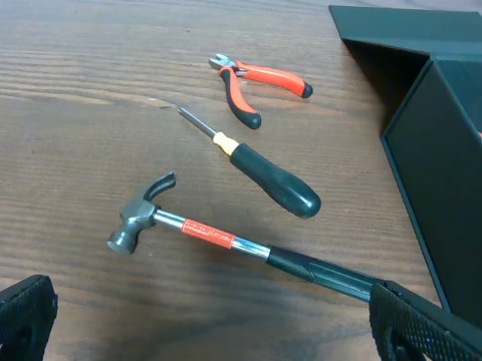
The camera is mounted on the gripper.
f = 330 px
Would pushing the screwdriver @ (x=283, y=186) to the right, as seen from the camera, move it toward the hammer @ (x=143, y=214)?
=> No
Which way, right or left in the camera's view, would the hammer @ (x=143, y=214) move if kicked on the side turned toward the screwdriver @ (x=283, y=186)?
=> Left
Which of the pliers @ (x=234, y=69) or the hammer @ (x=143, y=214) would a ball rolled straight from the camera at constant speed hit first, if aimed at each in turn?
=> The hammer
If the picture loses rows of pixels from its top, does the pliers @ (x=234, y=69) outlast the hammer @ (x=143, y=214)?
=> No
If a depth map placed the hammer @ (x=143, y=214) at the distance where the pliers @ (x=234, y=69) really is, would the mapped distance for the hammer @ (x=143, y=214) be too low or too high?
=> Too high
